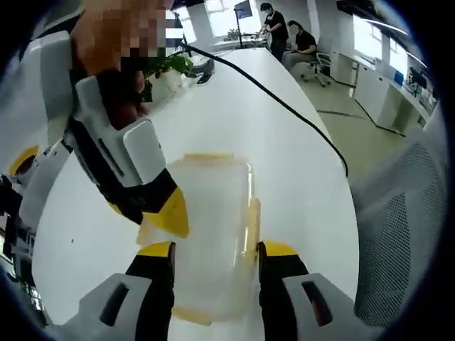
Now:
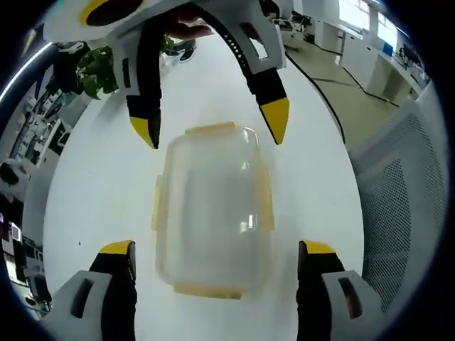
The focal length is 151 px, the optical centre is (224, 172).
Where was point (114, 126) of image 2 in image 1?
hidden
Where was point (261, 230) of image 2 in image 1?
[245, 261]
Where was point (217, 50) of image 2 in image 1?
[233, 77]
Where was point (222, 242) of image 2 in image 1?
[205, 267]
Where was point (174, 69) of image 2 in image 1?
[190, 92]
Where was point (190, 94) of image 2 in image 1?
[200, 118]
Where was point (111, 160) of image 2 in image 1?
hidden
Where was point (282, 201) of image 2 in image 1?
[271, 235]
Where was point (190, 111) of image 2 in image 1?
[196, 135]
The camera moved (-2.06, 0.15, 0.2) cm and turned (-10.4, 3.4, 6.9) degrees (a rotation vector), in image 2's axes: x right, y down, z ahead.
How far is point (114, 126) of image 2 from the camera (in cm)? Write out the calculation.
In image 1: hidden, so can't triangulate
Depth by eye: about 37.6 cm
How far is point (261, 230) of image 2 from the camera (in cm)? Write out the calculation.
In image 1: (245, 261)
Lens distortion: too large to triangulate
Depth by eye: about 18.1 cm
